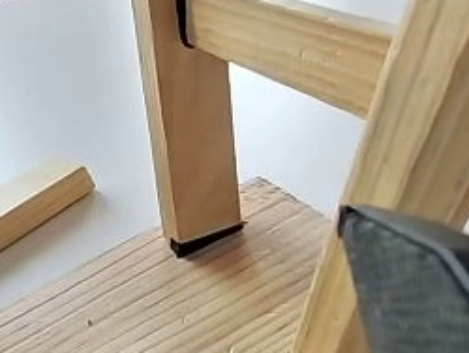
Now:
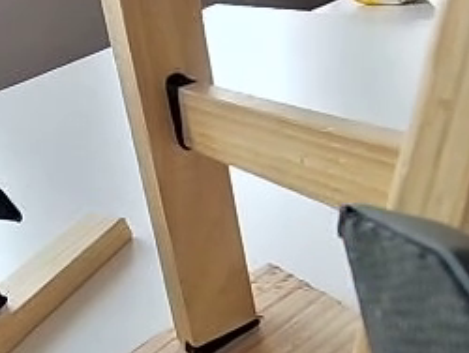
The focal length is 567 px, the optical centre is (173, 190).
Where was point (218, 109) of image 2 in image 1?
[223, 2]
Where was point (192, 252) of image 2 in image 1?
[184, 150]
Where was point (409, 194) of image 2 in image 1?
[396, 79]
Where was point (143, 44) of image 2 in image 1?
out of view
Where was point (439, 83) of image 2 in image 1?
out of view
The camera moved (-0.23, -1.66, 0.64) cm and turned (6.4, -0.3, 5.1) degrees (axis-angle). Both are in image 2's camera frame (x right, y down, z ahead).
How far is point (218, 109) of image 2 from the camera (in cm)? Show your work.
Match in image 1: (223, 2)
Lens distortion: small
Corrected for the turn = (223, 2) rotated by (-6.4, 0.3, -5.1) degrees = (211, 66)
Parallax in y = 66 - 109 = -43 px
Pixels from centre = 66 - 190 = -124 px
Depth = (focal length * move down - pixels from centre * move ahead) / parallax = (567 * (-1.66) - (-124) * 0.64) / (-43) = (-941.22 - (-79.36)) / (-43) = -861.86 / (-43) = 20.0 cm
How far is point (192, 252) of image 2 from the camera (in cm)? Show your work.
Match in image 1: (184, 150)
Lens distortion: small
Corrected for the turn = (184, 150) rotated by (-6.4, 0.3, -5.1) degrees = (186, 212)
Parallax in y = 212 - 252 = -40 px
Pixels from centre = 212 - 190 = 22 px
Depth = (focal length * move down - pixels from centre * move ahead) / parallax = (567 * (-1.66) - 22 * 0.64) / (-40) = (-941.22 - 14.08) / (-40) = -955.3 / (-40) = 23.9 cm
